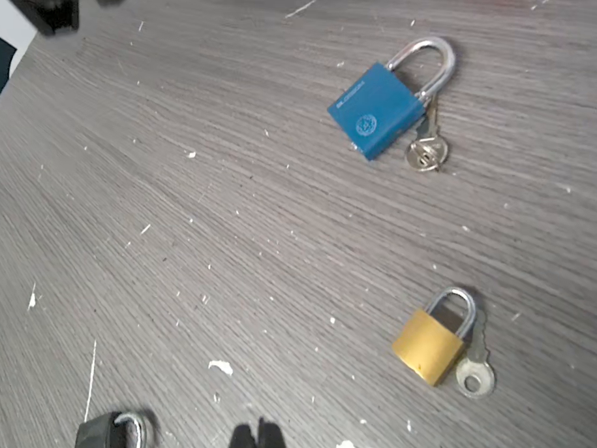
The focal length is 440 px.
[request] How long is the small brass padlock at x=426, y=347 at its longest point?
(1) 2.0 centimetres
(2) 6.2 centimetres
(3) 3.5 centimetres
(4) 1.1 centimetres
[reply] 3
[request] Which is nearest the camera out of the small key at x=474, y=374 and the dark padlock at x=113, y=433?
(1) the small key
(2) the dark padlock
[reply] 1
